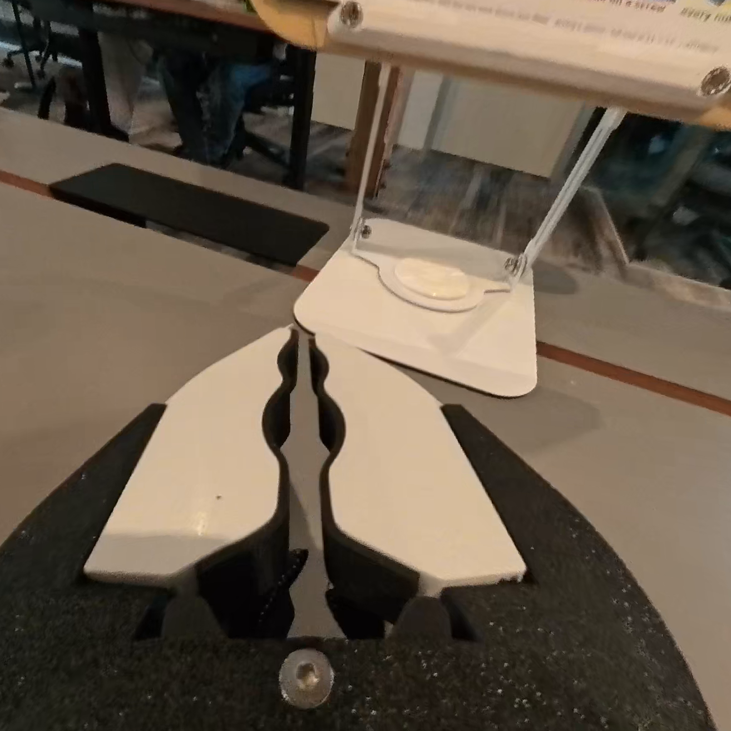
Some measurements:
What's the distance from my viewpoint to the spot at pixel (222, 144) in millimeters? 2119
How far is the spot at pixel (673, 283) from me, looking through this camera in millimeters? 2353
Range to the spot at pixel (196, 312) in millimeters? 288
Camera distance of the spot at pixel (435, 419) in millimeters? 94
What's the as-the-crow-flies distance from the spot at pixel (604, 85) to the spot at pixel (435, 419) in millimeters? 259
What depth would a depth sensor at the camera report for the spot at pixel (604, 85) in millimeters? 263
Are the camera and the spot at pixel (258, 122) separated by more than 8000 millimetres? nope
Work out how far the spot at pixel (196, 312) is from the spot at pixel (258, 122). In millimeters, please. 3563
